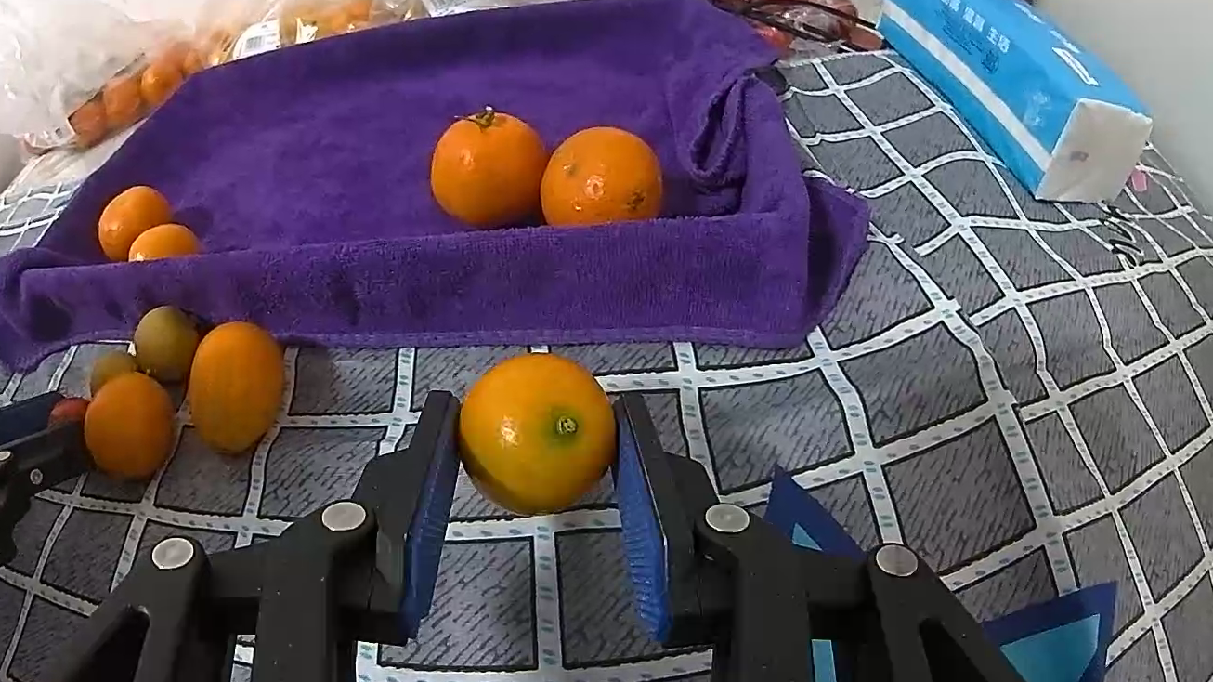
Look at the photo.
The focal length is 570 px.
(1) Does the orange at (537, 434) have to move farther from or closer to the camera to get to the purple towel at (294, 157)?
[1] farther [2] closer
Solution: [1]
(2) The orange at (537, 434) is fixed. To meet it, should the blue tissue pack go farther from the camera or closer to the camera? Pick one of those two.
[1] closer [2] farther
Solution: [1]
(3) On the screen, to get to the blue tissue pack, which vertical direction does the orange at (537, 434) need to take?
[1] up [2] down
Solution: [1]
(4) in this photo, which way does the orange at (537, 434) have to slide to end up at the purple towel at (294, 157): right or left?
[1] left [2] right
Solution: [1]
(5) In which direction, left or right, would the blue tissue pack need to slide to be horizontally centred in this wrist-camera image?
[1] left [2] right
Solution: [1]
(6) is the orange at (537, 434) more than 1 cm across
[1] No [2] Yes
Solution: [2]
